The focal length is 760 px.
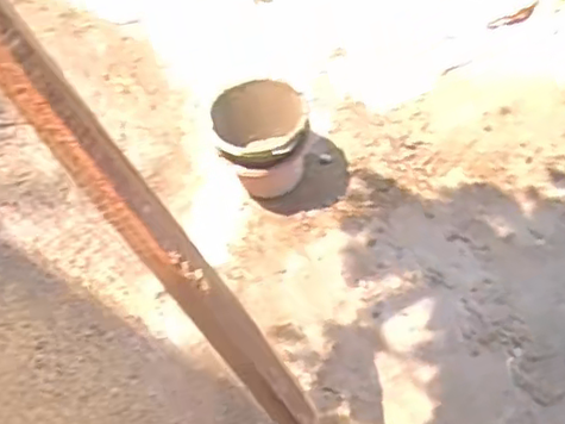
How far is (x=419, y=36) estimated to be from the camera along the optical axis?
2.05m

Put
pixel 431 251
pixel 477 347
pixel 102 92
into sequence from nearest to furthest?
pixel 477 347
pixel 431 251
pixel 102 92

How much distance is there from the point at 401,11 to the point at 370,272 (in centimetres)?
83.9

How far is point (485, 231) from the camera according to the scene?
1.70 metres

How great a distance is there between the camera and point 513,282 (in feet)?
5.31

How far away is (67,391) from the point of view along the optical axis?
1.44 meters

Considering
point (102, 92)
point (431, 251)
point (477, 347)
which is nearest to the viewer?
point (477, 347)

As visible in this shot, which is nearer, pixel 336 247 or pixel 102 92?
pixel 336 247

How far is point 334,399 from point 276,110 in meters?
0.64

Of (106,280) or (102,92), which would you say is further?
(102,92)

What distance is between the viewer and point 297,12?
213.4 cm

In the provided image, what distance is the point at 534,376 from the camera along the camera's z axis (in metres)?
1.47

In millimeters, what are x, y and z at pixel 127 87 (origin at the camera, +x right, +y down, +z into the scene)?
(-412, -331, 2017)

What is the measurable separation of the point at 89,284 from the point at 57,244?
151 mm

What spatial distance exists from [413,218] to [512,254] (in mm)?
228

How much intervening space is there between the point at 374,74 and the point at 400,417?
931mm

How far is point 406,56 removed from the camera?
2.02 m

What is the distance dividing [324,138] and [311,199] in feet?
0.61

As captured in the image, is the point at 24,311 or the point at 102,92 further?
the point at 102,92

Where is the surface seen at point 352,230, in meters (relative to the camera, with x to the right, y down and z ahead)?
(0.158, 0.042, 1.717)

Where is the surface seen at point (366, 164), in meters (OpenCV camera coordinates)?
(0.202, -0.112, 1.819)

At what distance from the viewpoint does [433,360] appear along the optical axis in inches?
59.44

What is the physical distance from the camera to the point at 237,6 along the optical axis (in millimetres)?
2149
